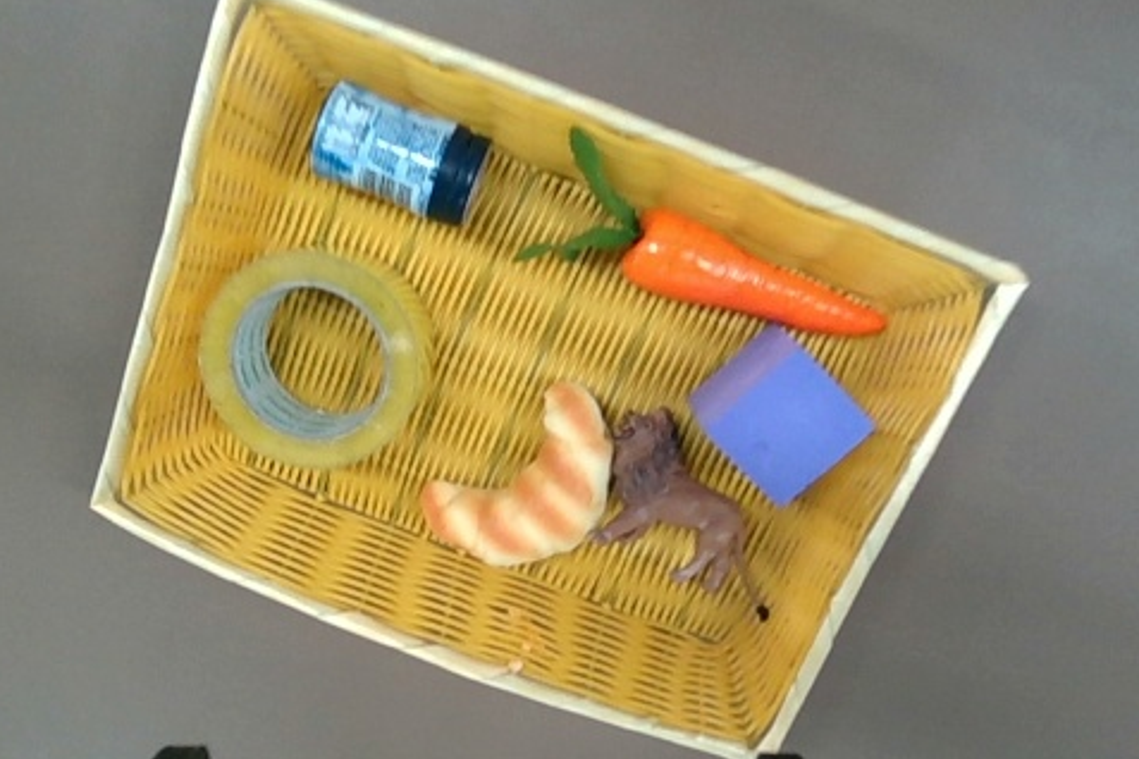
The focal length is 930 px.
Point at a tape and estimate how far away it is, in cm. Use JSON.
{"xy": [294, 433], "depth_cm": 47.9}
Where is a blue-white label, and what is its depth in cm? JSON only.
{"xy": [373, 146], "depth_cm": 43.4}
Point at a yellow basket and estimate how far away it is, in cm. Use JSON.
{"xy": [586, 631], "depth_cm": 52.5}
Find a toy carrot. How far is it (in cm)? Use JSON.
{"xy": [681, 261], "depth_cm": 45.7}
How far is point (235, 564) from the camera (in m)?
0.489
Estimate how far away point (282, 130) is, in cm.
46.9
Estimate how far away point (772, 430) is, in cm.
44.9
